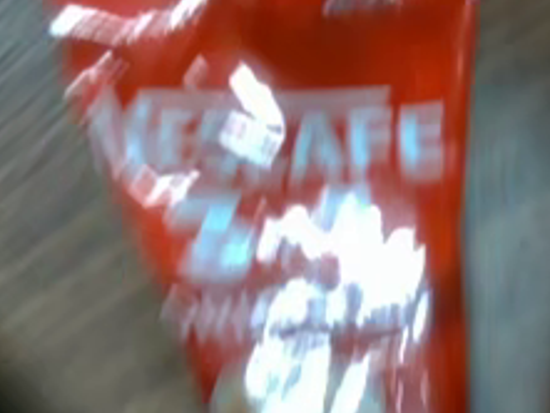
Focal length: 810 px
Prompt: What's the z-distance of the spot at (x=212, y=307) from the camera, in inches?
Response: 3.0 in

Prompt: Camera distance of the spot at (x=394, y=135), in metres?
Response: 0.063 m

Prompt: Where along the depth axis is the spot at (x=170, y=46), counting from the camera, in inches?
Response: 2.4 in

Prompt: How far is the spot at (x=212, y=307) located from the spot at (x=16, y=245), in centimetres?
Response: 2.7 cm

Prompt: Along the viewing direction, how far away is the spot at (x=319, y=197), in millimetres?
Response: 67 mm

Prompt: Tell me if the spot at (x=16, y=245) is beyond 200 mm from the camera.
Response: no

